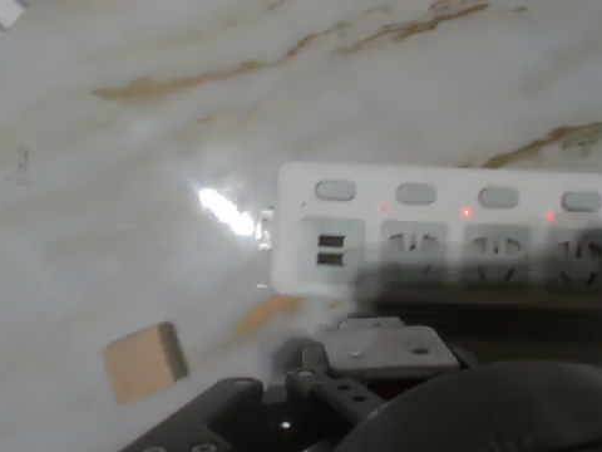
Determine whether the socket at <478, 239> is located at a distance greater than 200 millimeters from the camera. Yes
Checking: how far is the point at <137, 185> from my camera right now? About 32.1 centimeters
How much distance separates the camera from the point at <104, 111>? About 32.3 centimeters
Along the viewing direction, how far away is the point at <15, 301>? About 31.6 centimeters
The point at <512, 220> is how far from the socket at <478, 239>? About 2.0 centimeters
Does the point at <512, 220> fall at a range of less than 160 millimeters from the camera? No
